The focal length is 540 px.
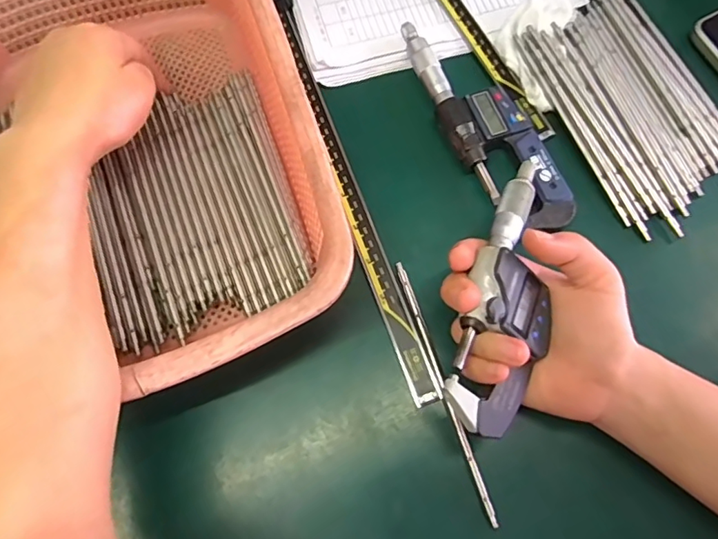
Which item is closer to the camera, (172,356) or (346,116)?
(172,356)

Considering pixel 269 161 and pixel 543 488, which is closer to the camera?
pixel 543 488

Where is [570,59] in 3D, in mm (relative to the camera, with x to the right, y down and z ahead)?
(155, -154, 389)

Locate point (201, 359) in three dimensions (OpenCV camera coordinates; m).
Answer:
(-0.076, 0.044, 0.267)

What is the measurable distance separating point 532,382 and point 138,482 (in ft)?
0.787

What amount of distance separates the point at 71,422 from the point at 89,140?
15.2cm

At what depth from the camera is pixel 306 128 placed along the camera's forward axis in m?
0.305

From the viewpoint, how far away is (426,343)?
1.099 feet

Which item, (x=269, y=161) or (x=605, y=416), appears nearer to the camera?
(x=605, y=416)

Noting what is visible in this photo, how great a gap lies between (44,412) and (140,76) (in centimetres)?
20.2

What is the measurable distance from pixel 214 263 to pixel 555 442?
233 millimetres

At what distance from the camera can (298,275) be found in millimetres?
332

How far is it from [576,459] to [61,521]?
0.865ft

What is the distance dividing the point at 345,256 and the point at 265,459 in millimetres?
133

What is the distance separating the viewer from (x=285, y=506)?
0.311 m

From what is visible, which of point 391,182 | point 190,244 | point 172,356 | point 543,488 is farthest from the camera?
point 391,182

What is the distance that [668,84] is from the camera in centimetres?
38.7

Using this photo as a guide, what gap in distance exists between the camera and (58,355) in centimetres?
22.9

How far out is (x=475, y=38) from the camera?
406mm

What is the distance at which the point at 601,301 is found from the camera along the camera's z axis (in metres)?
0.281

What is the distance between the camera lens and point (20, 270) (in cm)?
23.9

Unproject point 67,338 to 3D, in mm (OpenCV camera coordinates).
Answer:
(-125, 29, 236)

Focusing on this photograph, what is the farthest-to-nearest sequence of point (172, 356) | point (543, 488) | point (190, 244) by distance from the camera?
point (190, 244), point (543, 488), point (172, 356)
